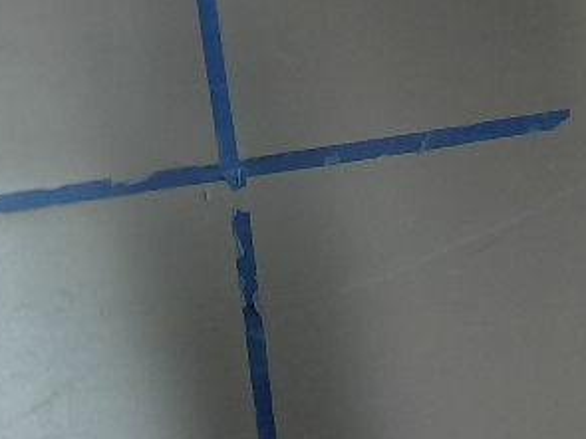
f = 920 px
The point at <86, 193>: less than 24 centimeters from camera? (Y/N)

N.

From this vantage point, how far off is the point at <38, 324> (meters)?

0.47 meters.

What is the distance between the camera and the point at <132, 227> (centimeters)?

47 centimeters.

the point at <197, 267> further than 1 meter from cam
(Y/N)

N.

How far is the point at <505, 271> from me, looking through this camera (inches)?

21 inches.

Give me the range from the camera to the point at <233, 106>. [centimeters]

48 centimeters.

